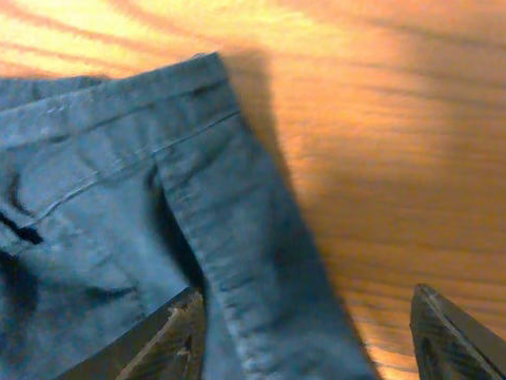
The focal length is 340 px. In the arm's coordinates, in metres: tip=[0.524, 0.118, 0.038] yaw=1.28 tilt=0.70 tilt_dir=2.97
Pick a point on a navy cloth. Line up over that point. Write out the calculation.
Navy cloth: at (133, 206)
Where the gripper would land: (316, 303)
Error right in the picture ≈ -0.082 m
Error up in the picture ≈ 0.040 m
Picture right, in the arm's axes = (cos(yaw), sin(yaw)) = (cos(1.28), sin(1.28)) = (0.287, 0.958)
Picture up, in the arm's axes = (-sin(yaw), cos(yaw)) = (-0.958, 0.287)
Move = error right × picture right + error up × picture up = -0.082 × (0.287, 0.958) + 0.040 × (-0.958, 0.287) = (-0.062, -0.067) m
Goal = tip + move = (0.524, 0.118) + (-0.062, -0.067) = (0.462, 0.051) m
Distance to move = √((-0.062)² + (-0.067)²) = 0.091 m
Lined up already (within 0.02 m)? 0.091 ≥ 0.02, so no
